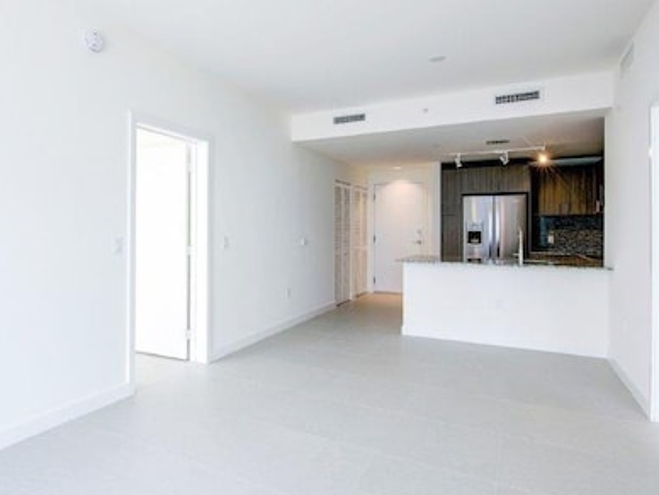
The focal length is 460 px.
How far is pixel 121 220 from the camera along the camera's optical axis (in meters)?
3.24

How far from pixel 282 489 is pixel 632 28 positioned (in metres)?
3.92

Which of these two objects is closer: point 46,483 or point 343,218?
point 46,483

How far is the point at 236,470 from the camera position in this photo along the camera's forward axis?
242 cm

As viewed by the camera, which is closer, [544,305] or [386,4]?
[386,4]

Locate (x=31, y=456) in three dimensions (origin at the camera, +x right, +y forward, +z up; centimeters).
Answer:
(-167, 240, -117)

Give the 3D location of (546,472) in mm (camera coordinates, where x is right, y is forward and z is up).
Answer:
(1099, 2634, -1159)

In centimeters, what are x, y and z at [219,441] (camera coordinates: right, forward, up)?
(-67, 274, -116)

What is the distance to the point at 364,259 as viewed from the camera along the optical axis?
914cm

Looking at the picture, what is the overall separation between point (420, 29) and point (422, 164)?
5208 millimetres

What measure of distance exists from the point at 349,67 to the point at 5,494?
3920 mm

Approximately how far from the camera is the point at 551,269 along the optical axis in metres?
5.20

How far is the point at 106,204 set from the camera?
10.2ft

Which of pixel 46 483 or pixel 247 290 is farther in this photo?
pixel 247 290

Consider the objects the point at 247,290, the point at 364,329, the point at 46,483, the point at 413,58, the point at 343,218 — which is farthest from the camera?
the point at 343,218

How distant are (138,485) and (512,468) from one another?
6.38 feet

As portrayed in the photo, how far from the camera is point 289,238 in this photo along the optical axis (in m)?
5.85

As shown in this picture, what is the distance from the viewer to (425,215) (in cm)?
897

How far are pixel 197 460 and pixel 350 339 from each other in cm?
309

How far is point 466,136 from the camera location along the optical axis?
5.92 meters

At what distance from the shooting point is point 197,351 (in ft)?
14.2

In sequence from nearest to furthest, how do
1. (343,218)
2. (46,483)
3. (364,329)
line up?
(46,483)
(364,329)
(343,218)

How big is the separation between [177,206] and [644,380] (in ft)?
13.0
